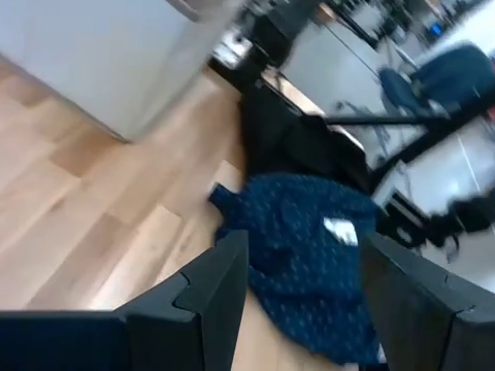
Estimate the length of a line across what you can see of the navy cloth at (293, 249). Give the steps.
Actual span ≈ 23.4 cm
Opposite edges: (293, 174), (293, 339)
Apparent span = 339 - 174 = 165 px
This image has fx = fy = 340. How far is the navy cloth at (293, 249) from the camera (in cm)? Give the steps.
Depth = focal length · actual span / apparent span = 340 · 23.4 / 165 = 48.2 cm
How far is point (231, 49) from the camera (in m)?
0.702
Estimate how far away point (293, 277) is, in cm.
42.8
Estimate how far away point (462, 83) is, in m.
2.642
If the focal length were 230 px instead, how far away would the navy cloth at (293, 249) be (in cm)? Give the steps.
Depth = focal length · actual span / apparent span = 230 · 23.4 / 165 = 32.6 cm
